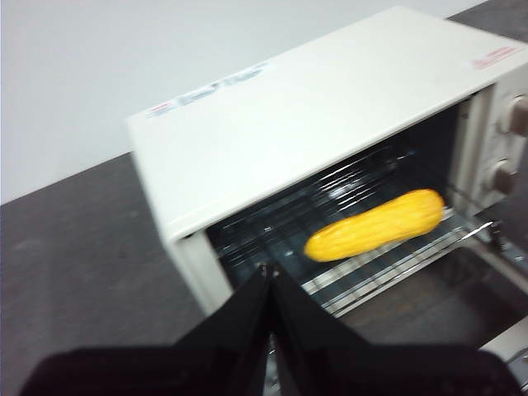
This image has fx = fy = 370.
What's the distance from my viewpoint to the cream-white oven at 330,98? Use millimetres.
Roughly 342 mm
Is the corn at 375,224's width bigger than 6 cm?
Nope
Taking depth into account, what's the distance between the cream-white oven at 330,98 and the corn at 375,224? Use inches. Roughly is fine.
Roughly 5 in
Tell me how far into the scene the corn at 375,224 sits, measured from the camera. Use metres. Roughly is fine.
Roughly 0.34 m
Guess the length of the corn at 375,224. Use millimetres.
Roughly 135 mm
